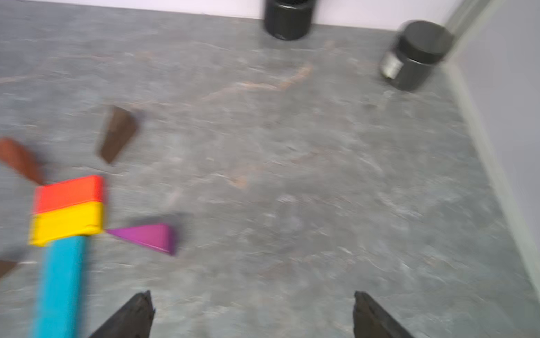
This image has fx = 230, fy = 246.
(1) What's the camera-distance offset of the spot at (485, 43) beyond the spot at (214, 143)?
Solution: Approximately 9.7 cm.
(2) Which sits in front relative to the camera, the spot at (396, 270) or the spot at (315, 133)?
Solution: The spot at (396, 270).
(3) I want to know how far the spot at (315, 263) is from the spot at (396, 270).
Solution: Approximately 8.3 cm.
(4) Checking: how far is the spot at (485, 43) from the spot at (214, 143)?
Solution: Approximately 43.2 cm.
